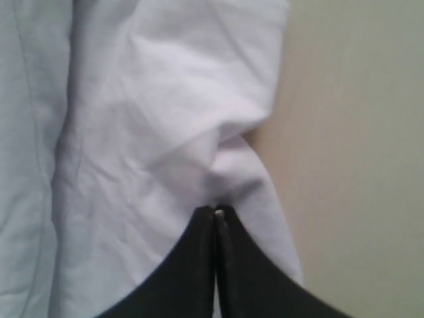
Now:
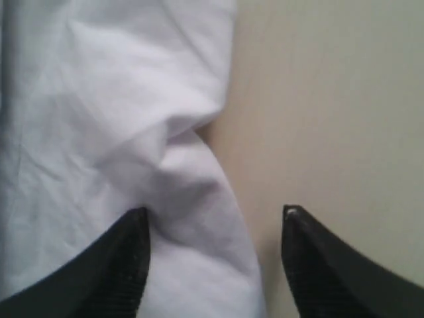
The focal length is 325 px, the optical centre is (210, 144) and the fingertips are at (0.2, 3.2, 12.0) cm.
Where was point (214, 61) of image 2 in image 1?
[264, 71]
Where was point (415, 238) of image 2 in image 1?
out of view
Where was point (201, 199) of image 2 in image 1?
[246, 199]
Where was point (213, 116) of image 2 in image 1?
[261, 122]
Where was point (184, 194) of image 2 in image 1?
[231, 194]
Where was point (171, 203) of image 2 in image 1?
[218, 202]
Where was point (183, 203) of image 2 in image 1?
[228, 203]
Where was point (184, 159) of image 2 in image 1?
[233, 162]
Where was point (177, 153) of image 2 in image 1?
[226, 156]
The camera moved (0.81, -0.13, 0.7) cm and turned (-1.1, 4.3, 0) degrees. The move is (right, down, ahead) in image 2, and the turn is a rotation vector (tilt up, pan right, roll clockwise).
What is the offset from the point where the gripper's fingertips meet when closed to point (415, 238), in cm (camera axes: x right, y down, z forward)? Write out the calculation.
In image 1: out of view, so can't triangulate
Estimated depth ≈ 13.3 cm
Right of the camera = (x − centre x) × depth ÷ focal length = (415 − 210) × 13.3 ÷ 325 = 8.4 cm
Down from the camera = (y − centre y) × depth ÷ focal length = (238 − 144) × 13.3 ÷ 325 = 3.8 cm
From the fingertips = (right, down, depth) − fingertips = (8.4, 3.8, 13.3) − (0.2, 3.2, 12.0) = (8.2, 0.6, 1.3) cm
Would the fingertips close on that exact spot? no
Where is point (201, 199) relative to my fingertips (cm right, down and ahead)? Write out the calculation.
In image 1: (246, 199)
Lens distortion: small
Without the rotation = (246, 199) rotated by (1.1, -4.3, 0) degrees = (221, 192)
Shift in x = 221 − 201 = 20 px
Pixels from centre = 221 − 210 = 11 px
Depth = (focal length × move right − pixels from centre × move ahead) ÷ shift = (325 × 0.81 − 11 × 0.7) ÷ 20 = (263.25 − 7.7) ÷ 20 = 255.55 ÷ 20 = 12.8 cm
Right of the camera = (x − centre x) × depth ÷ focal length = (201 − 210) × 12.8 ÷ 325 = -0.4 cm
Down from the camera = (y − centre y) × depth ÷ focal length = (199 − 144) × 12.8 ÷ 325 = 2.2 cm
From the fingertips = (right, down, depth) − fingertips = (-0.4, 2.2, 12.8) − (0.2, 3.2, 12.0) = (-0.6, -1.0, 0.8) cm
Would the fingertips close on that exact spot? maybe
